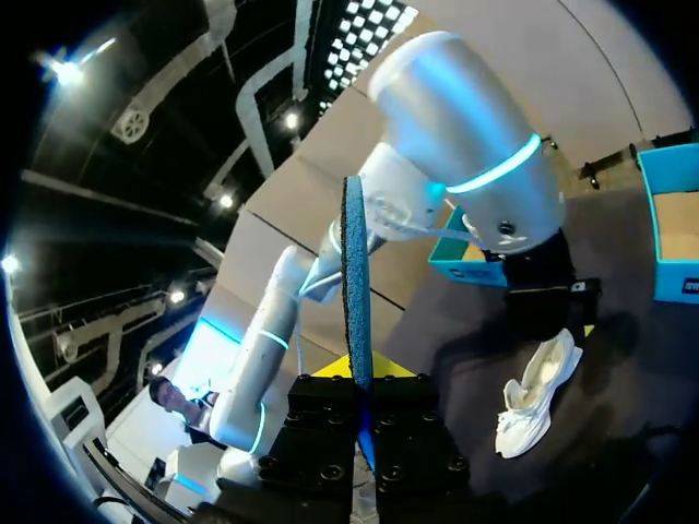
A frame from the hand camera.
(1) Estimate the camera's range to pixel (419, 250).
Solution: About 208 cm
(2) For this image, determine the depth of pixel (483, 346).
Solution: About 58 cm
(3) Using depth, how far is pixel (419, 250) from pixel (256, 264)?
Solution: About 144 cm
